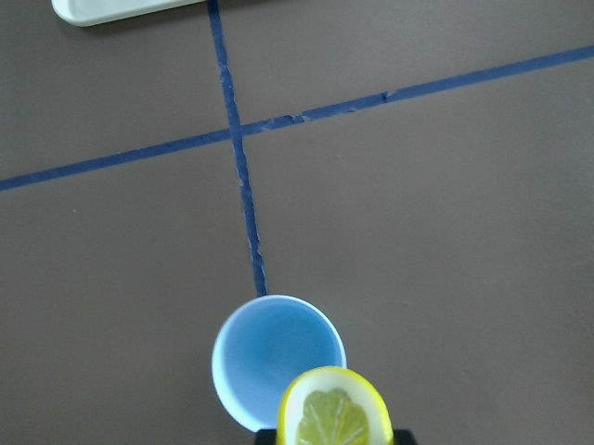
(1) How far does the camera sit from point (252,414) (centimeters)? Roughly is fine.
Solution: Looks like 26 centimeters.
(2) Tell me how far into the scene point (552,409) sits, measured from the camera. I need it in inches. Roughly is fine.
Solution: Estimated at 12 inches.
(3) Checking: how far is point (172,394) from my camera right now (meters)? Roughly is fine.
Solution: Roughly 0.33 meters.
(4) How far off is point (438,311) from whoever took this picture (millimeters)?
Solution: Roughly 318 millimeters.
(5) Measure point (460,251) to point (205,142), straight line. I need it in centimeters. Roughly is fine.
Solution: I get 22 centimeters.
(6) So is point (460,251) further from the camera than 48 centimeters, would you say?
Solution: No
